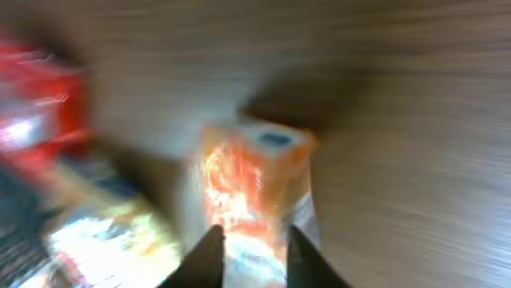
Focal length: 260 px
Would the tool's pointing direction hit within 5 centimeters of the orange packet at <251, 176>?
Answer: Yes.
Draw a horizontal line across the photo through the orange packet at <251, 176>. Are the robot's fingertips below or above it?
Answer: Below.
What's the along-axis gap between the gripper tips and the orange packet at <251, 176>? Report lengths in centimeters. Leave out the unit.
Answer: 1.1
